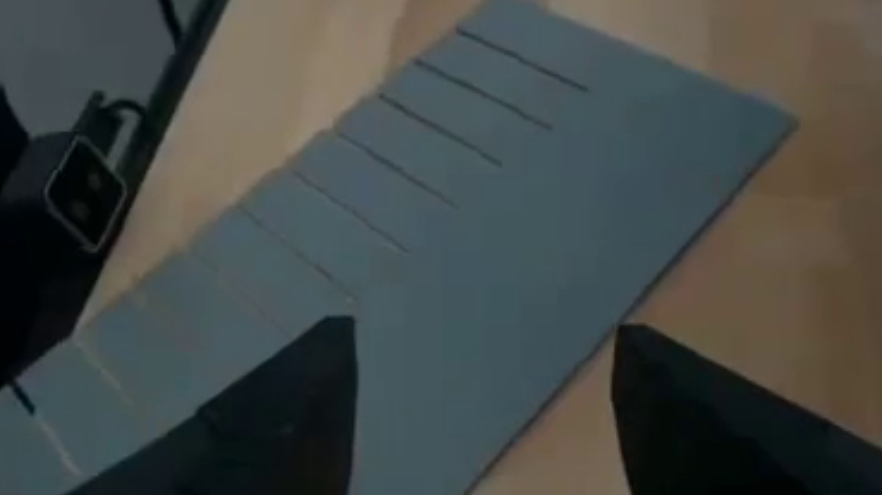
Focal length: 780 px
### How far is it, along the gripper's heading, from the fingertips to the long grey divider at (481, 216)? Reply in plain English.
The fingertips would draw level with the long grey divider at (481, 216) after a forward move of 23.7 cm.

